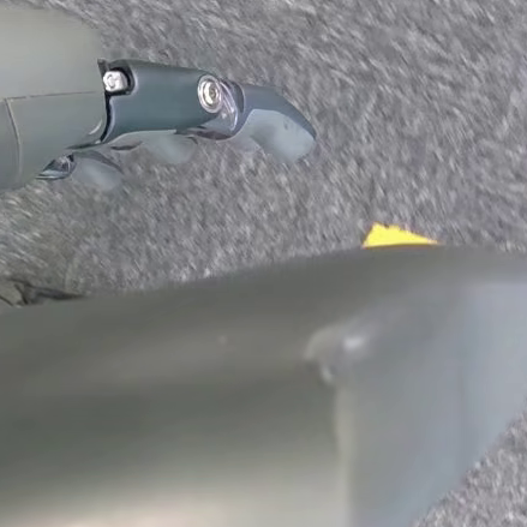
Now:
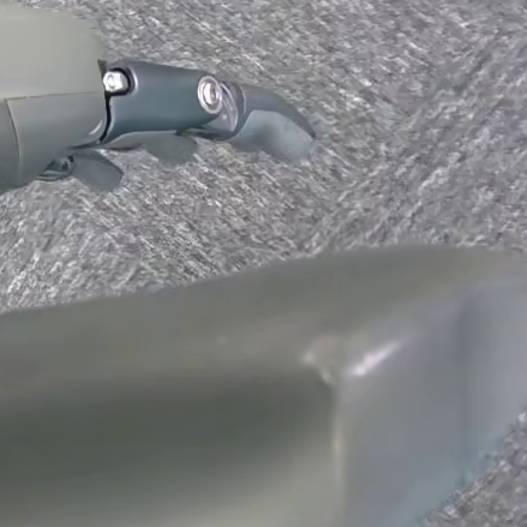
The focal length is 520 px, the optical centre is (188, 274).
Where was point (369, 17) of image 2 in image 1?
out of view
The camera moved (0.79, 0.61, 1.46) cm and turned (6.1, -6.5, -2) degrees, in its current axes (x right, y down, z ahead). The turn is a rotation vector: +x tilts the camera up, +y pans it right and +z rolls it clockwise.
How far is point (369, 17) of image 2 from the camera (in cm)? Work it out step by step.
Match in image 1: out of view, so can't triangulate
Depth ≈ 40.9 cm
